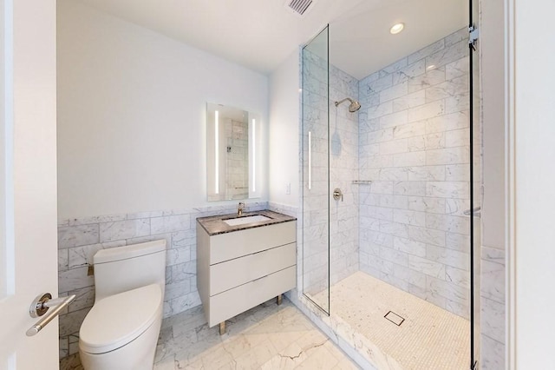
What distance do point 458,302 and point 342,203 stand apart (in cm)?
131

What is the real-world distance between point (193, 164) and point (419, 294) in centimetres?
262

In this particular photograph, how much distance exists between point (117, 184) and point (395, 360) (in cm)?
237

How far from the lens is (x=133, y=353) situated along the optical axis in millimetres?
972

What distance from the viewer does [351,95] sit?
2.31 meters

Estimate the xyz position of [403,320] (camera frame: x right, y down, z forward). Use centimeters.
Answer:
(111, 120, 164)

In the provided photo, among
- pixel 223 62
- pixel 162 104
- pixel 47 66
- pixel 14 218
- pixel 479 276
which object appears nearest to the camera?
pixel 14 218

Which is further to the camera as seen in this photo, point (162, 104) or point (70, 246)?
point (162, 104)

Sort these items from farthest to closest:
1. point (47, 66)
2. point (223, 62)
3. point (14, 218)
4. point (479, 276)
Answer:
point (223, 62) > point (479, 276) > point (47, 66) > point (14, 218)

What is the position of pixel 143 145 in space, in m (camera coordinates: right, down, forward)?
(-1.13, -0.33, 1.56)

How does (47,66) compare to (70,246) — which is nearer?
(47,66)

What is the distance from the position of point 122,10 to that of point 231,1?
84cm

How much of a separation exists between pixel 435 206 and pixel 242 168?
1986mm

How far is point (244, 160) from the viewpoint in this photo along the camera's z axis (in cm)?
211

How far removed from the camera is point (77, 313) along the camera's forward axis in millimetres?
1341

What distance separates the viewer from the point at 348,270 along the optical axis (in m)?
2.31

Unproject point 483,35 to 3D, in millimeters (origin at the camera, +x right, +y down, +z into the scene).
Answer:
(679, -493, 612)

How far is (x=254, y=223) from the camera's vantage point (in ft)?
5.30

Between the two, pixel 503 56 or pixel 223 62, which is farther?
pixel 223 62

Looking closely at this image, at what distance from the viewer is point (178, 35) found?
163 centimetres

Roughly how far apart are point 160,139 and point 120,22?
36.5 inches

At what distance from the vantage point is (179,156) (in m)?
1.72

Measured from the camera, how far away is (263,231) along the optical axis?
1607 millimetres
